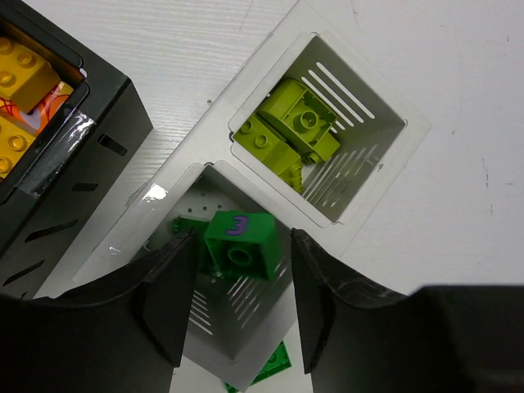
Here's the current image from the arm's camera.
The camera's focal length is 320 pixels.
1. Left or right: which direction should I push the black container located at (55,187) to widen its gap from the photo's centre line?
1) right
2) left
2
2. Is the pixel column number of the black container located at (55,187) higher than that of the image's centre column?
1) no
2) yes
1
